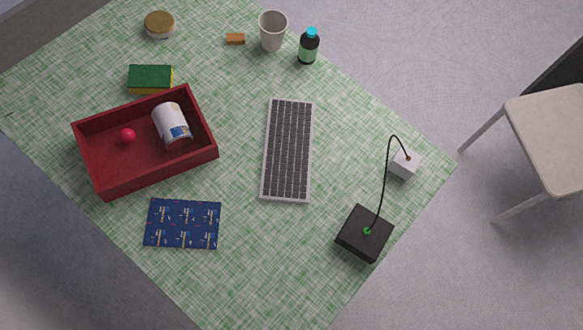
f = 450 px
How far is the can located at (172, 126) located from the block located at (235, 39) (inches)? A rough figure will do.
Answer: 14
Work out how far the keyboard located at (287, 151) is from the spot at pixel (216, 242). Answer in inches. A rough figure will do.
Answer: 12
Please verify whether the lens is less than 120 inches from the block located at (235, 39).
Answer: yep
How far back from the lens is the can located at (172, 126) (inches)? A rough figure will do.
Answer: 44
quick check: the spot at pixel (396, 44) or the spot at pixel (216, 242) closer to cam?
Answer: spot at pixel (216, 242)
